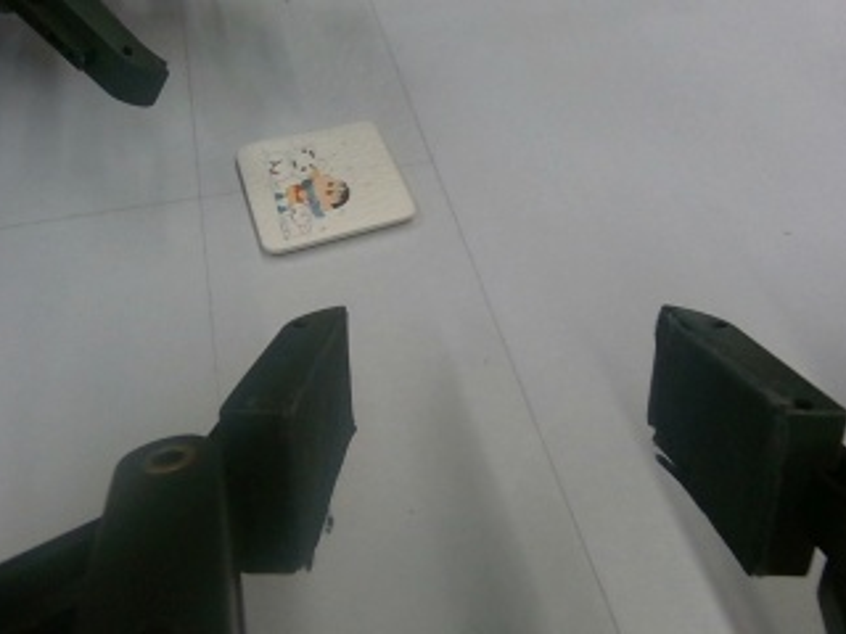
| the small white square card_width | 5.6 cm |
